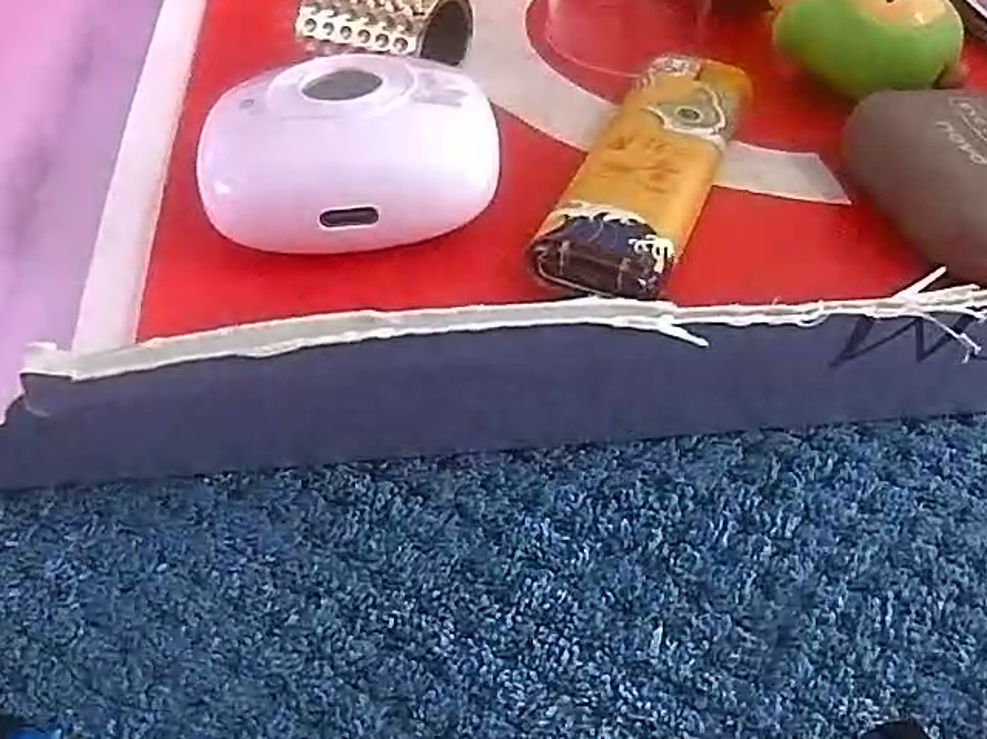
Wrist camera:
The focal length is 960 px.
From what you can see, is the white case located at (348,150) too wide to fit between fingers opened to 4.4 in? Format: JSON
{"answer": false}
Which way along the image's horizontal axis does the green toy need to go to meet the gold lighter? Reply with left or right. Format: JSON
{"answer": "left"}
For the white case located at (348,150) to reach the green toy, which vertical direction in the image does it need to move? Format: JSON
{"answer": "up"}
In camera-relative terms, what left/right, up/down and forward/back movement carries the green toy located at (862,16) to the position of the brown case located at (970,181)? Measure in inches. Count left and up and forward as positive. Format: JSON
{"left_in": -0.3, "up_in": -1.7, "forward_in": -0.8}
Which direction in the image, down or up, should the gold lighter be moved toward the green toy? Format: JSON
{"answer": "up"}
Quick one: in the image, is the white case located at (348,150) right of the gold lighter or left of it? Format: JSON
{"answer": "left"}
